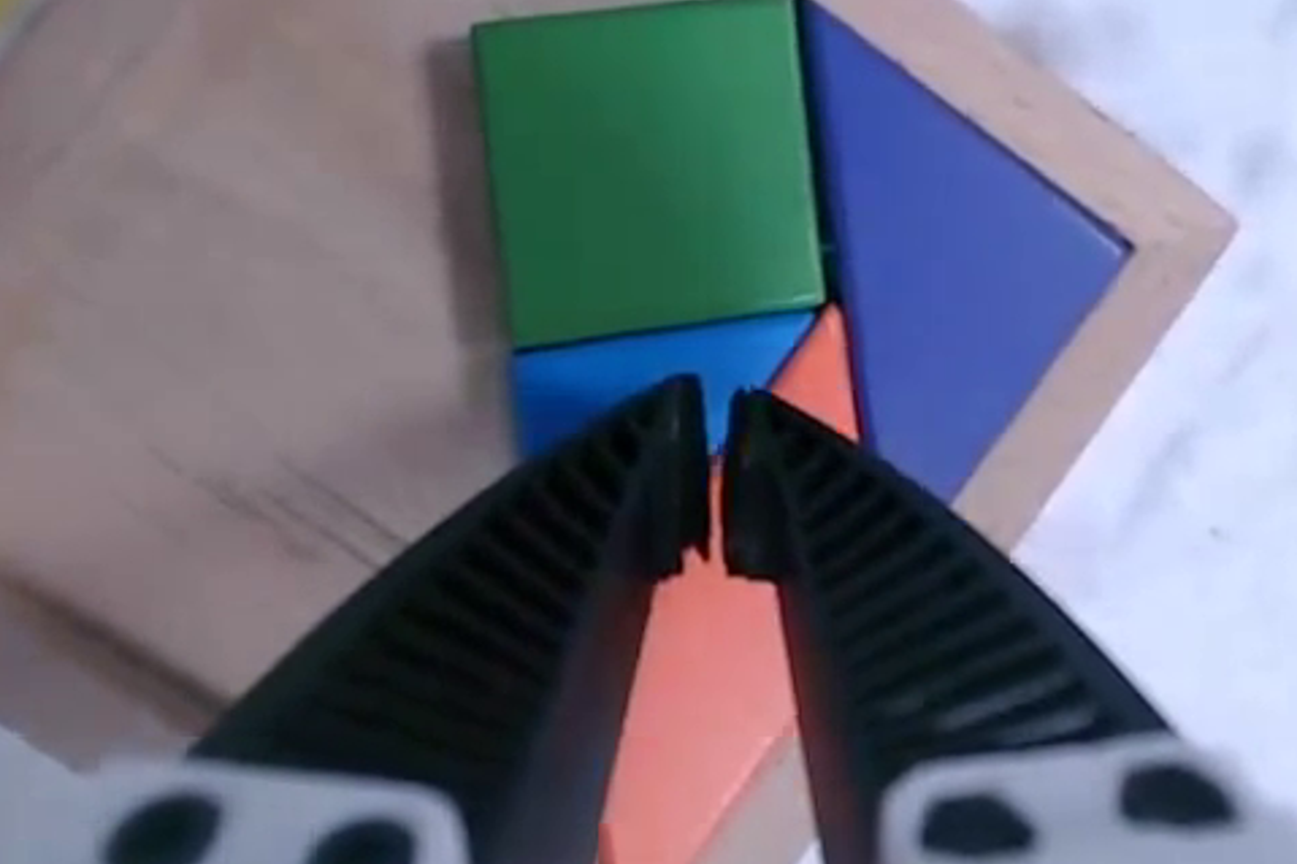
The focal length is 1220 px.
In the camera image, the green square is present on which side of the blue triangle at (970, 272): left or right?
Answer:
left
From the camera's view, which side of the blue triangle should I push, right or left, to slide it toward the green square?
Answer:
right
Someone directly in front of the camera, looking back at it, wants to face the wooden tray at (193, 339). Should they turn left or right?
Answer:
right
